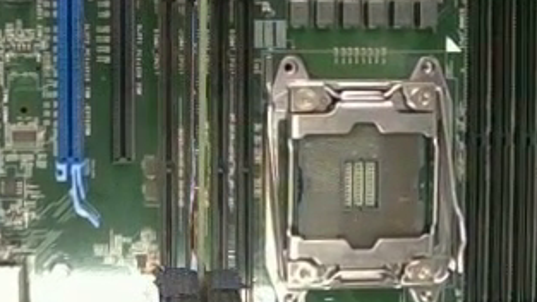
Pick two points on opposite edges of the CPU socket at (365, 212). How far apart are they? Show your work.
True size ≈ 8.3 cm
Edge pixels: (365, 81), (365, 285)
Size in pixels = 285 - 81 = 204 px
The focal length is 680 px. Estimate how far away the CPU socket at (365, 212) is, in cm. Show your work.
Distance = focal length · true size / size in pixels = 680 · 8.3 / 204 = 27.7 cm
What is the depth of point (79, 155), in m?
0.267
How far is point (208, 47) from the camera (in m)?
0.270
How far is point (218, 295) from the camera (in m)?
0.139
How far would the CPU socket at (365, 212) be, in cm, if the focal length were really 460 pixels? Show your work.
Distance = focal length · true size / size in pixels = 460 · 8.3 / 204 = 18.7 cm
